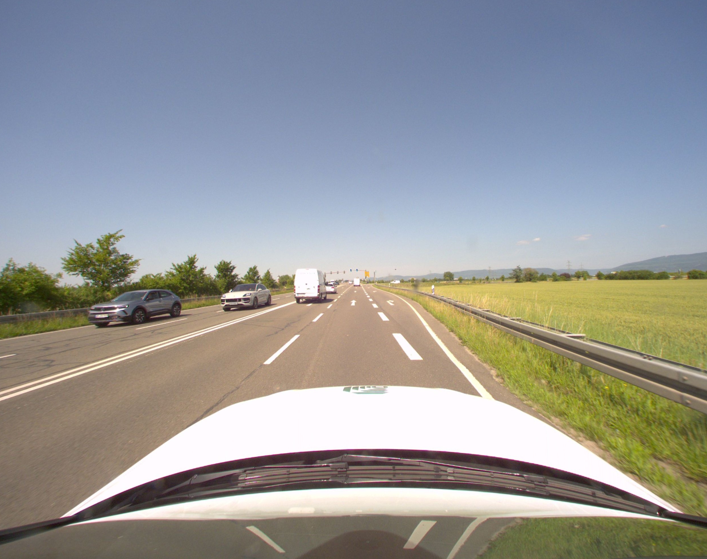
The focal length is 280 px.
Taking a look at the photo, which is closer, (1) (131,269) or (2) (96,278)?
(2) (96,278)

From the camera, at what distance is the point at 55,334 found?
10.8m

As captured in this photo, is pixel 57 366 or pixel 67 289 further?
pixel 67 289

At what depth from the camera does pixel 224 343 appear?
7.26m

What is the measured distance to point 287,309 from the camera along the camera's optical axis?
16438 mm

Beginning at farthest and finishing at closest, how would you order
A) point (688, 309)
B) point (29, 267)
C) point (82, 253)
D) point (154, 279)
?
1. point (154, 279)
2. point (82, 253)
3. point (688, 309)
4. point (29, 267)

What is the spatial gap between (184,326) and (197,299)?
1452 centimetres

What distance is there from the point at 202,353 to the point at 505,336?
6613mm

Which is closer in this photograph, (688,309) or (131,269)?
(688,309)

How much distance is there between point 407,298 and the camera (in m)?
25.1

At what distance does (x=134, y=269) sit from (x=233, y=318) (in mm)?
15894

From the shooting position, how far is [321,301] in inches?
895

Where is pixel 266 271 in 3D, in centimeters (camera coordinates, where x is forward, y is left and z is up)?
(6188, 1917, 165)

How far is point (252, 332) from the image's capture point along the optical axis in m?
8.80

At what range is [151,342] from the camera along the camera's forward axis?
7.58m

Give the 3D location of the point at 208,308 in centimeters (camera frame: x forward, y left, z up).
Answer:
(2076, 1068, -214)

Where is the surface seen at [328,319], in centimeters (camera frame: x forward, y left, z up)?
(1160, 104, -167)

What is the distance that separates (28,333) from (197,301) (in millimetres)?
12026

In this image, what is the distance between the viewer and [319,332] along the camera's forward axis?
28.3 ft

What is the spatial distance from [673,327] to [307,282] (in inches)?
725

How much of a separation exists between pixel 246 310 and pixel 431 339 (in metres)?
12.4

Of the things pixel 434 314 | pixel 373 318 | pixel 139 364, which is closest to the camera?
pixel 139 364

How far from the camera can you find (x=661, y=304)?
19924 mm
